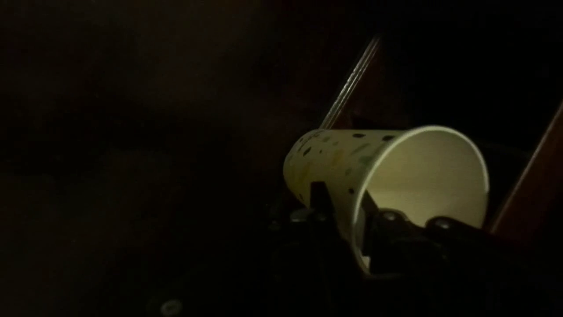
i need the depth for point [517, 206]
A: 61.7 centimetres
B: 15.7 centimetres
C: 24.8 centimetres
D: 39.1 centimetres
B
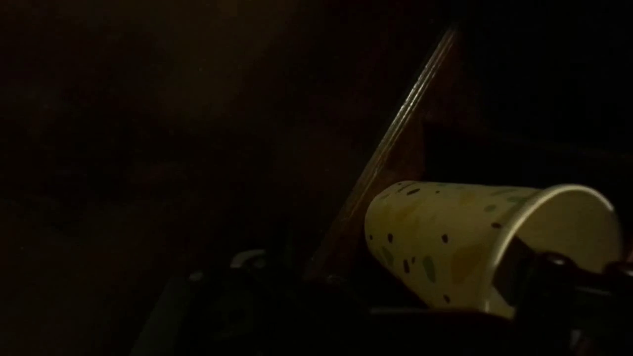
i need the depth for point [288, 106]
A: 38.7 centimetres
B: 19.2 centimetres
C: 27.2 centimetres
B
